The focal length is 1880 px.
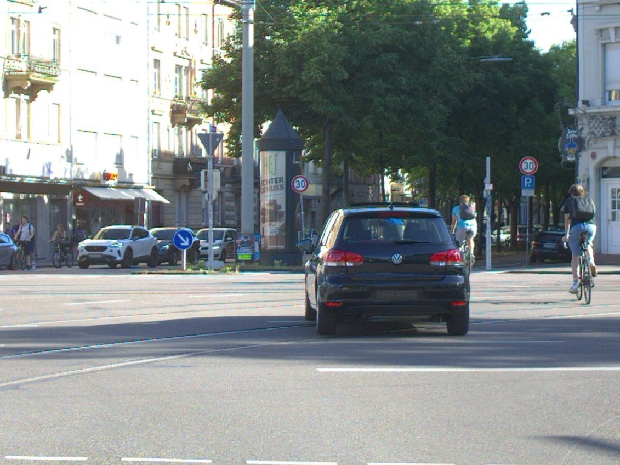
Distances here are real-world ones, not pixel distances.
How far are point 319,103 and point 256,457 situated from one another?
59659 mm

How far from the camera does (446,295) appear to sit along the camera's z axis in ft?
67.4

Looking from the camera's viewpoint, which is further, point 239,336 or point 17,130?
point 17,130

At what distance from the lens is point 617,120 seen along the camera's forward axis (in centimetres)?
5946

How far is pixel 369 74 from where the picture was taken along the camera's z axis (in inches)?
2776

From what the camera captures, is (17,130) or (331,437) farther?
(17,130)

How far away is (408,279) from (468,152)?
59301 mm

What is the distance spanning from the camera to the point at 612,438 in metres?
12.4

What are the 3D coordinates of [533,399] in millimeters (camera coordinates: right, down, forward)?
(1743, 1297, 14756)

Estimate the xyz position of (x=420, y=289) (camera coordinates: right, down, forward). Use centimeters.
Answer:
(120, 61, 2033)

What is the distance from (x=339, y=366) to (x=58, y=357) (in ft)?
9.23

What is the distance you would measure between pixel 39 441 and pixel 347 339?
9.21m

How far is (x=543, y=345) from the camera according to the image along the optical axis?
20.1 metres

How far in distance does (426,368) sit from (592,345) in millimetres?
3245

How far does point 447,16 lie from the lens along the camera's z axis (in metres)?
69.3

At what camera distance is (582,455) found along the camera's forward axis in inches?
457

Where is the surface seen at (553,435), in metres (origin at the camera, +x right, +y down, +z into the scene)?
(1.62, 1.34, 12.56)

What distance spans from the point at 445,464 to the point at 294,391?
4.20 meters

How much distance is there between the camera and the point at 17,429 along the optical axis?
485 inches

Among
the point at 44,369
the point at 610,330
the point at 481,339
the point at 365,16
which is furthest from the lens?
the point at 365,16

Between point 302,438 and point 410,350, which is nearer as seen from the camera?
point 302,438

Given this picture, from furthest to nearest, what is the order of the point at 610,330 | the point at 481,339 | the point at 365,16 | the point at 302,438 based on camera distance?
the point at 365,16, the point at 610,330, the point at 481,339, the point at 302,438

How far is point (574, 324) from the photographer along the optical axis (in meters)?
23.6
